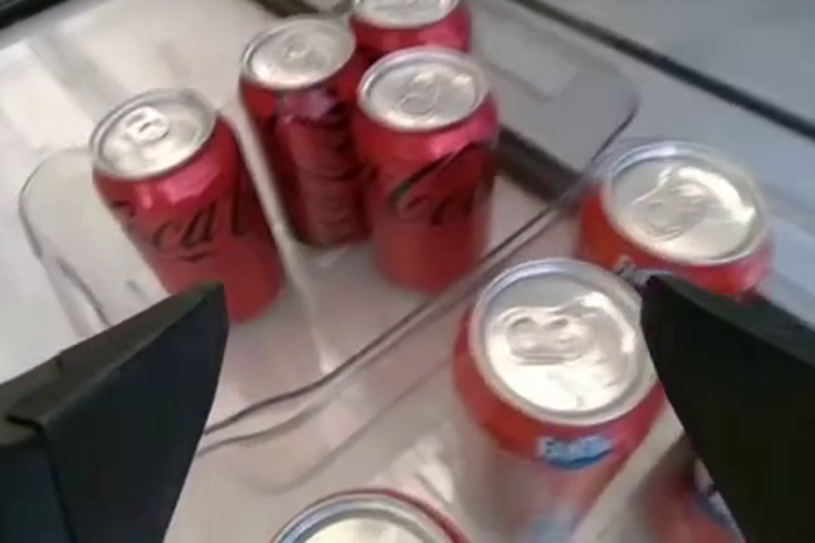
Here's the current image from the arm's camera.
[request] In a 1x2 grid whose cells are indexed by increasing x, which cell contains the orange-red cans seen at (560, 349), column 0 or column 1?
[reply] column 1
[request] With columns numbered from the right edge, is the column shift that would bring the orange-red cans seen at (560, 349) to the centre positive or negative?
[reply] positive
